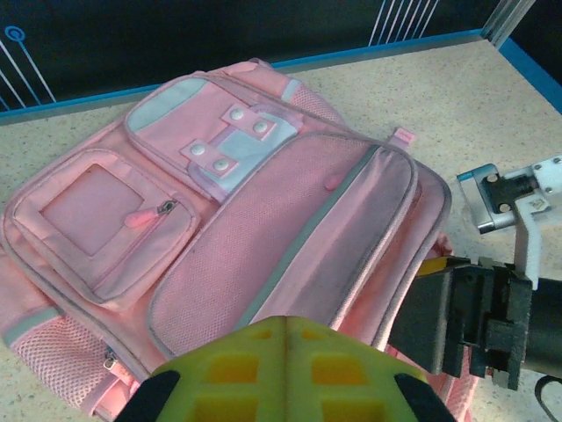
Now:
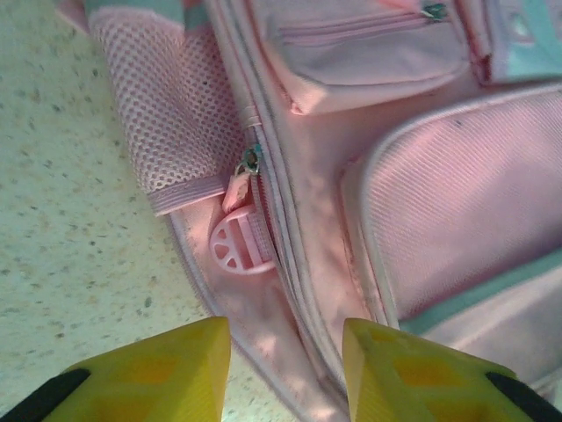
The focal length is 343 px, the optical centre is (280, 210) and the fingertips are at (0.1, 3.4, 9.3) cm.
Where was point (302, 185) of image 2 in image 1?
[138, 345]
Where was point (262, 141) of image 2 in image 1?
[108, 343]
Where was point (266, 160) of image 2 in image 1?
[116, 349]
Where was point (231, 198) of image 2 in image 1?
[122, 378]
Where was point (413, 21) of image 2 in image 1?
[157, 222]
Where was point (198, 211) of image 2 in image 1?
[112, 398]
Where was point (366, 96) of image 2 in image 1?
[146, 280]
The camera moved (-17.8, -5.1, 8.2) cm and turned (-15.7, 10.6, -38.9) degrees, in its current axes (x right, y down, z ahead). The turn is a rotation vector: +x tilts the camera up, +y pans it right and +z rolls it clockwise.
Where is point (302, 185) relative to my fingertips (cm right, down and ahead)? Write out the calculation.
In image 1: (138, 345)
Lens distortion: small
Without the rotation = (138, 345) rotated by (15.7, -10.6, 38.9) degrees = (38, 112)
Disparity in x = 38 − 302 = -264 px
Pixels from centre = 38 − 280 = -242 px
Depth = (focal length × move right − pixels from centre × move ahead) ÷ disparity = (343 × (-17.8) − (-242) × 8.2) ÷ (-264) = (-6105.4 − (-1984.4)) ÷ (-264) = -4121 ÷ (-264) = 15.6 cm
Right of the camera = (x − centre x) × depth ÷ focal length = (302 − 280) × 15.6 ÷ 343 = 1.0 cm
Down from the camera = (y − centre y) × depth ÷ focal length = (185 − 210) × 15.6 ÷ 343 = -1.1 cm
From the fingertips = (right, down, depth) − fingertips = (1.0, -1.1, 15.6) − (0.1, 3.4, 9.3) = (0.9, -4.5, 6.3) cm
Is that point where the fingertips would close? no
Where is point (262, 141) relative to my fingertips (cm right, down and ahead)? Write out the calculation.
In image 1: (108, 343)
Lens distortion: small
Without the rotation = (108, 343) rotated by (15.7, -10.6, 38.9) degrees = (7, 88)
Disparity in x = 7 − 262 = -255 px
Pixels from centre = 7 − 280 = -273 px
Depth = (focal length × move right − pixels from centre × move ahead) ÷ disparity = (343 × (-17.8) − (-273) × 8.2) ÷ (-255) = (-6105.4 − (-2238.6)) ÷ (-255) = -3866.8 ÷ (-255) = 15.2 cm
Right of the camera = (x − centre x) × depth ÷ focal length = (262 − 280) × 15.2 ÷ 343 = -0.8 cm
Down from the camera = (y − centre y) × depth ÷ focal length = (141 − 210) × 15.2 ÷ 343 = -3.1 cm
From the fingertips = (right, down, depth) − fingertips = (-0.8, -3.1, 15.2) − (0.1, 3.4, 9.3) = (-0.9, -6.5, 5.9) cm
Is that point where the fingertips would close? no
